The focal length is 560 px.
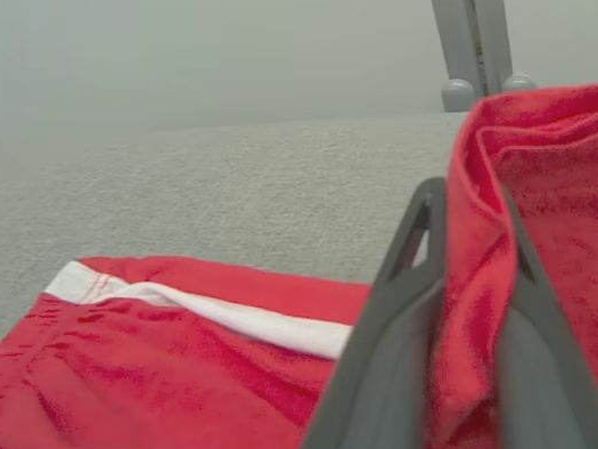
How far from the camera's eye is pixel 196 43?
2.386ft

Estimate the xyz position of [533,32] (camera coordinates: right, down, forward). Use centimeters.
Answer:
(24.5, -20.2, 54.4)

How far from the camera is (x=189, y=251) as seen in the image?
0.315 metres

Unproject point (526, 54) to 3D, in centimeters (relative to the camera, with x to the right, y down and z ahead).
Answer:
(24.5, -18.4, 56.4)

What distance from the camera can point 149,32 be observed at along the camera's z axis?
2.437ft

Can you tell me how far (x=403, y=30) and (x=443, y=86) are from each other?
81mm

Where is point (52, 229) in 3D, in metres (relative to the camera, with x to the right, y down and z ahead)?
(-0.142, 0.001, 0.381)

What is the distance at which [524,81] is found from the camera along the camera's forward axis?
578mm

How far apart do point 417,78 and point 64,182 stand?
1.264 feet

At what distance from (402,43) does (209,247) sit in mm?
408

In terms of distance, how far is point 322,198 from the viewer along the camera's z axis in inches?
12.22

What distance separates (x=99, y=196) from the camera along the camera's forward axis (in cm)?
39.9

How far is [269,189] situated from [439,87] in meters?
0.377

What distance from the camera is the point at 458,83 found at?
620 millimetres

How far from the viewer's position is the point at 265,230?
304mm

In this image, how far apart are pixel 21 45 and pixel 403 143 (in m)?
0.700

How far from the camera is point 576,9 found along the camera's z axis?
50.7cm
